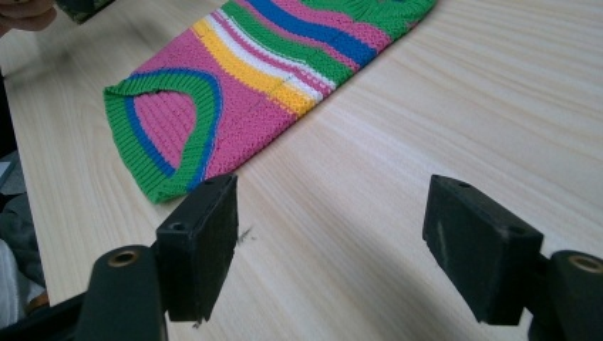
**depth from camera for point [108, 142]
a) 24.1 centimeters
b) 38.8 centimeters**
a

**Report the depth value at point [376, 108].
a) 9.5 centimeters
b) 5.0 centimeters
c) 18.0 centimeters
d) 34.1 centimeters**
c

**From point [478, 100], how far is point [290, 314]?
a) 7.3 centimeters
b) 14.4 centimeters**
b

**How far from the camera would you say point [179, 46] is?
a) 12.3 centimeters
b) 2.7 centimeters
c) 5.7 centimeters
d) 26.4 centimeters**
d

